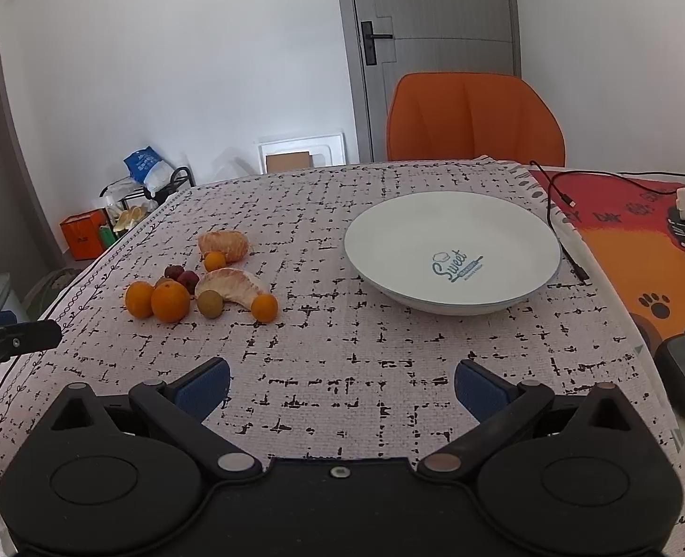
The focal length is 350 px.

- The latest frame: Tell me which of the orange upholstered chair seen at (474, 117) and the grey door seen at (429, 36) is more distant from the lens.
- The grey door
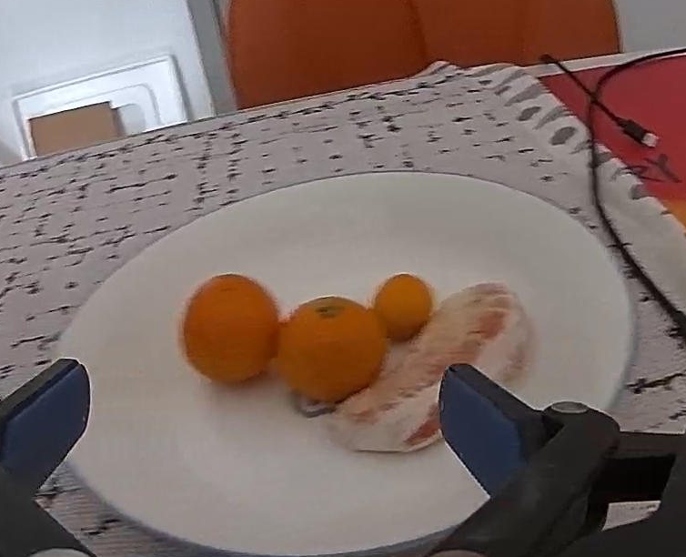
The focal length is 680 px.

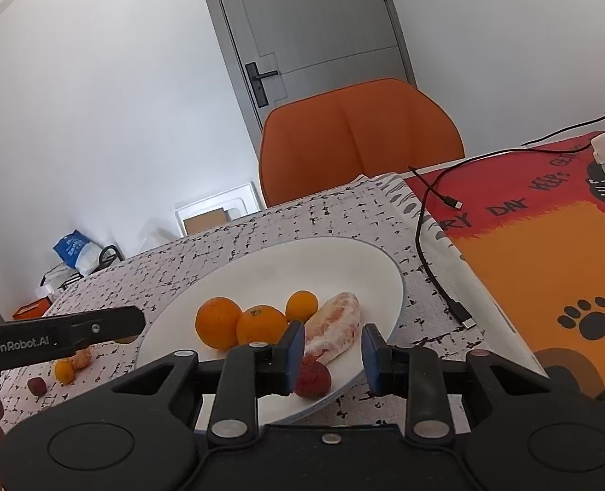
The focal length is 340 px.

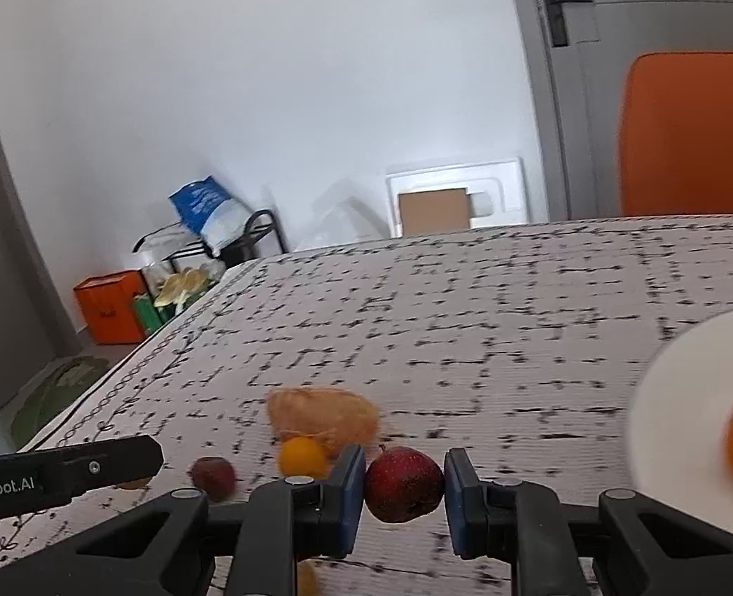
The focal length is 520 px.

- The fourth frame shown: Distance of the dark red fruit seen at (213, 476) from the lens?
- 0.8 feet
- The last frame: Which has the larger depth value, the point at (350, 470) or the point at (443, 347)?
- The point at (443, 347)
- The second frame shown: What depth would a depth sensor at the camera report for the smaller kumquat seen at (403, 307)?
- 0.8 feet
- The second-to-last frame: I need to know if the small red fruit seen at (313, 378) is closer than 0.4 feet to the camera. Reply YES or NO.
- NO
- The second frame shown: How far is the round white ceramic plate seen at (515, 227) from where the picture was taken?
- 0.9 feet
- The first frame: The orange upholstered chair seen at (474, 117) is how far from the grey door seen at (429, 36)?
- 3.2 feet
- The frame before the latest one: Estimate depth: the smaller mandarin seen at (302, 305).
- 0.8 feet
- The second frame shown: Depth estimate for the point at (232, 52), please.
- 2.3 feet
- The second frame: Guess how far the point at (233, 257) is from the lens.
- 1.0 feet
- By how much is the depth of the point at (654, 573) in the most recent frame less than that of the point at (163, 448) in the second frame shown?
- 0.6 feet
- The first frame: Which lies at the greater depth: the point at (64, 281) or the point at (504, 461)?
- The point at (64, 281)
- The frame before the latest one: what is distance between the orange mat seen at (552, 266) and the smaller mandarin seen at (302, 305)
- 0.7 feet
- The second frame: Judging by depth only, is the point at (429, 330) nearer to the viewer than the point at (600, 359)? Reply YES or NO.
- NO
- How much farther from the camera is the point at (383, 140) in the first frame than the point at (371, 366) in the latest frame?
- 4.6 feet
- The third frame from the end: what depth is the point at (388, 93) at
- 1.7 feet
